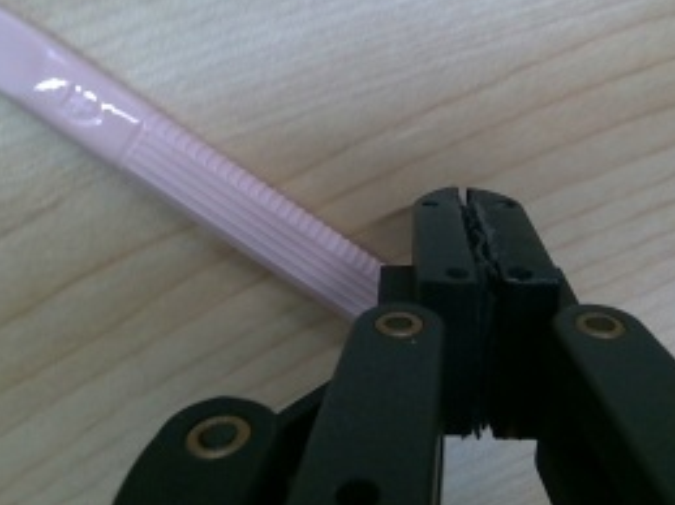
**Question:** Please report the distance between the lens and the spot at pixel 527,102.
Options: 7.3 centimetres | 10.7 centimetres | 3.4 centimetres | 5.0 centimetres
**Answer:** 10.7 centimetres

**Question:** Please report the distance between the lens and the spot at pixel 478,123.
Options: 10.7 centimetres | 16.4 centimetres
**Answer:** 10.7 centimetres

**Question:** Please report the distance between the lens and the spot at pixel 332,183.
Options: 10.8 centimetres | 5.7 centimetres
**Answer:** 10.8 centimetres

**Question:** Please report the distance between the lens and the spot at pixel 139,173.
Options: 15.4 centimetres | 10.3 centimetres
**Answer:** 10.3 centimetres

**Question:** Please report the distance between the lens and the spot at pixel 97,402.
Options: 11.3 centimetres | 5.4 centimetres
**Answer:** 11.3 centimetres

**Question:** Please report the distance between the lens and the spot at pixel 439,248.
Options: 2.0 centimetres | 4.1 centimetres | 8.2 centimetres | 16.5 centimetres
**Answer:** 8.2 centimetres

